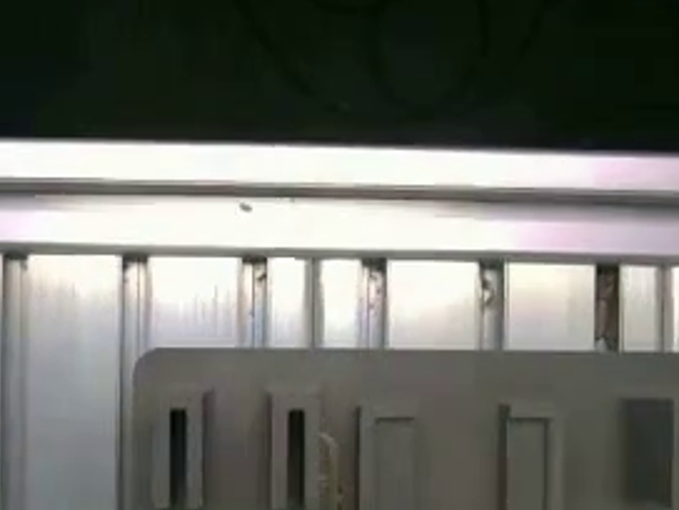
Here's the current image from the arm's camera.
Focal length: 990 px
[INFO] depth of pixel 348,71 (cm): 120
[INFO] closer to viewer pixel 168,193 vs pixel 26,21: pixel 168,193
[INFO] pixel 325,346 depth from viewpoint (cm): 33
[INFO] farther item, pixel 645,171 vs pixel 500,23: pixel 500,23
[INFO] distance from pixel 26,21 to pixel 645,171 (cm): 98
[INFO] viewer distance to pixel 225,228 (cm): 33
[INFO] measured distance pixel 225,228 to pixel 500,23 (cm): 96
